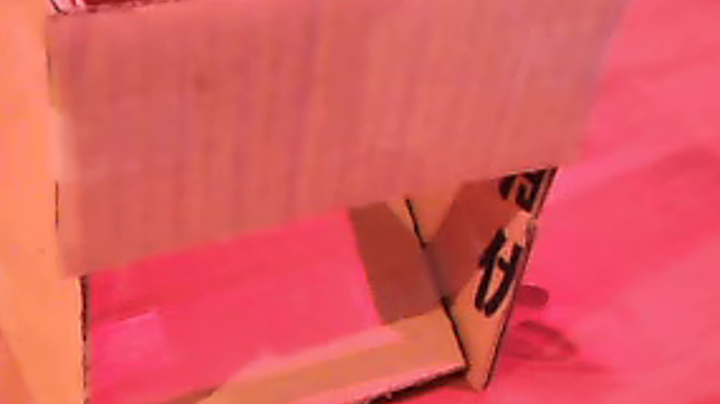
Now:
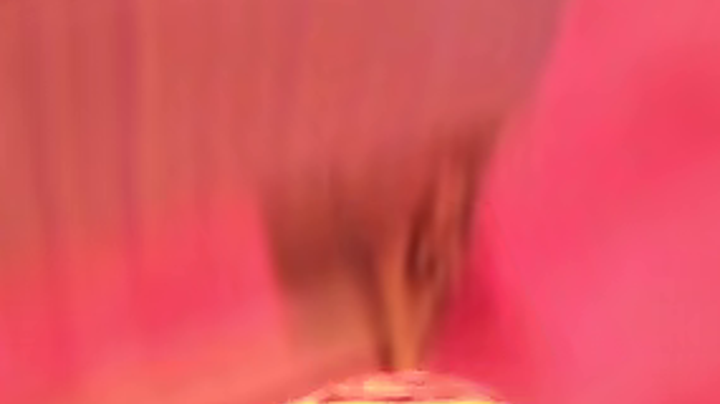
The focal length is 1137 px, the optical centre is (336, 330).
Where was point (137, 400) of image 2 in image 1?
[275, 395]
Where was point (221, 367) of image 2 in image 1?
[338, 372]
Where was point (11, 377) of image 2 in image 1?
[176, 378]
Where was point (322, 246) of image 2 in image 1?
[413, 281]
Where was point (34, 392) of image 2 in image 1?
[195, 389]
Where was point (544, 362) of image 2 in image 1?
[596, 375]
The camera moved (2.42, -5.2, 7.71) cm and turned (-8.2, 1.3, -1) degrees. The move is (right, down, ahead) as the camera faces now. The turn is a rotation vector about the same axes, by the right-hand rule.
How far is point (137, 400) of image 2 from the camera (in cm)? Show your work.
Match in image 1: (275, 395)
Lens distortion: small
Corrected for the turn = (275, 395) rotated by (8.2, -1.3, 1) degrees = (249, 231)
Parallax in y = 231 - 400 = -169 px
Pixels from centre = 231 - 330 = -99 px
Depth = (focal length × move down - pixels from centre × move ahead) / parallax = (1137 × (-5.2) - (-99) × 7.71) / (-169) = (-5912.4 - (-763.29)) / (-169) = -5149.11 / (-169) = 30.5 cm
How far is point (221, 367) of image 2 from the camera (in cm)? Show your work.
Match in image 1: (338, 372)
Lens distortion: small
Corrected for the turn = (338, 372) rotated by (8.2, -1.3, 1) degrees = (313, 209)
Parallax in y = 209 - 367 = -158 px
Pixels from centre = 209 - 330 = -121 px
Depth = (focal length × move down - pixels from centre × move ahead) / parallax = (1137 × (-5.2) - (-121) × 7.71) / (-158) = (-5912.4 - (-932.91)) / (-158) = -4979.49 / (-158) = 31.5 cm
